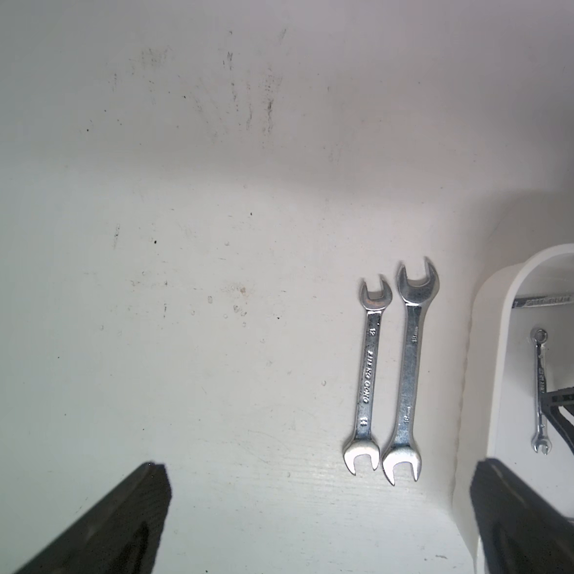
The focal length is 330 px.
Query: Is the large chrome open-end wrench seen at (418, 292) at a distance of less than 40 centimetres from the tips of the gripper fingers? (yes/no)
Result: Yes
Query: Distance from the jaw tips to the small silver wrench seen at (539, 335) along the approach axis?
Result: About 17.1 centimetres
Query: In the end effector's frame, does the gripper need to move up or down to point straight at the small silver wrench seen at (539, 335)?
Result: Down
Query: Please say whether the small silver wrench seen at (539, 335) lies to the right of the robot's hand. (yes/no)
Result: Yes
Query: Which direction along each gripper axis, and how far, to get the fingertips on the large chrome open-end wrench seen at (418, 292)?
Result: 7.8 centimetres to the right, 3.8 centimetres down, 18.3 centimetres forward
